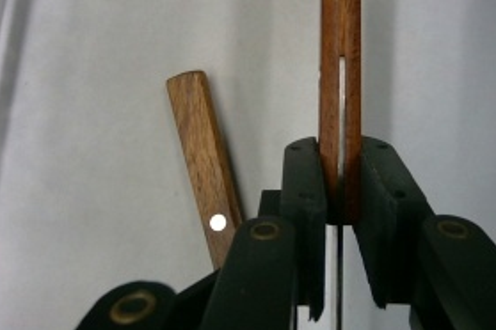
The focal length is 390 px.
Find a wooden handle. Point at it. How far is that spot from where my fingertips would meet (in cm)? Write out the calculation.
Where the fingertips would meet: pixel (336, 168), depth: about 11.4 cm
Wooden handle: pixel (203, 146), depth: about 14.8 cm
Ahead = object depth - fingertip depth = 14.8 - 11.4 = 3.4 cm
Right of the fingertips: about -4.8 cm
Down from the fingertips: about -0.6 cm
Total distance = sqrt(ahead^2 + right^2 + down^2) = sqrt(3.4^2 + (-4.8)^2 + (-0.6)^2) = 5.9 cm
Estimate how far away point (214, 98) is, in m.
0.161
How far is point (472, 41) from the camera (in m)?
0.160
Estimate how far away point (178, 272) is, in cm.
15.4
